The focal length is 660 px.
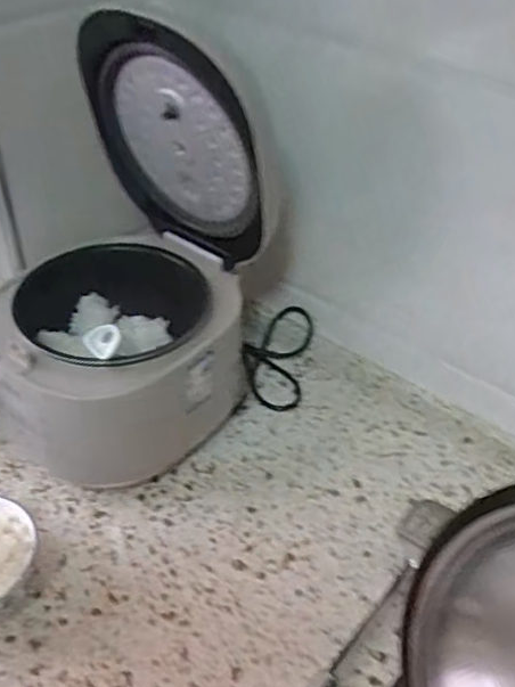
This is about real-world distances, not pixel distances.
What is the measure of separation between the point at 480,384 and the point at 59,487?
487 millimetres

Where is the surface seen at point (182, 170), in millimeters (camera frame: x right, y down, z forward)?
(-82, -190, 736)

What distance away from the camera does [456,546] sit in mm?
518

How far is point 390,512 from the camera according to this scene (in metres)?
0.711

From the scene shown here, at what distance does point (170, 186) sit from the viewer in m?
0.754

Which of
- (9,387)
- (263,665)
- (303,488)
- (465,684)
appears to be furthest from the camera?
(303,488)

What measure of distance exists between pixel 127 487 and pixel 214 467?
102 mm

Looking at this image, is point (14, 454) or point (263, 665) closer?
point (263, 665)

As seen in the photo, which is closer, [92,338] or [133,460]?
[92,338]

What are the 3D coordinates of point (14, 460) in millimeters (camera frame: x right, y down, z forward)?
(-277, 134, 742)

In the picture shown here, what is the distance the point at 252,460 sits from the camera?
29.87 inches

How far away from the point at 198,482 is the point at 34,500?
17.8cm

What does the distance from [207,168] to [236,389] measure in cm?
28.4

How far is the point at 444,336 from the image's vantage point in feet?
2.517

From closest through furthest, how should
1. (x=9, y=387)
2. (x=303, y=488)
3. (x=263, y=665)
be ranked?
(x=263, y=665), (x=9, y=387), (x=303, y=488)

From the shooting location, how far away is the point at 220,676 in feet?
1.872

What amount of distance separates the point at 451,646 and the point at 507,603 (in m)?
0.056

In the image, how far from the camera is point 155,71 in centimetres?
68.2

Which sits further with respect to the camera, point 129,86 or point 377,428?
point 377,428

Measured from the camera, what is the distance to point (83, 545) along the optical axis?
0.665m

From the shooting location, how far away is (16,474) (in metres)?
0.727

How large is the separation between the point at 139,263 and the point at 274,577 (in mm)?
387

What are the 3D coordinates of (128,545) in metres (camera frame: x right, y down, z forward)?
(-0.133, 0.208, 0.667)
